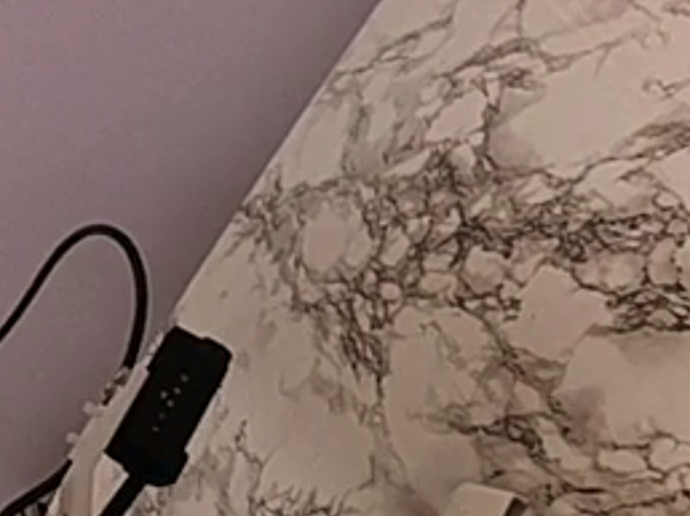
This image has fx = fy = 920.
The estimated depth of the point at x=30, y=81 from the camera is 0.773 m.
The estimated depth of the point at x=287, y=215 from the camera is 0.706 m.
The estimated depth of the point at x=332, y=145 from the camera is 0.709 m.
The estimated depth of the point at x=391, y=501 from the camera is 0.412 m.
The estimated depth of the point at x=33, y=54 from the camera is 0.770 m.
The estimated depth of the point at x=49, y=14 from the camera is 0.770 m.
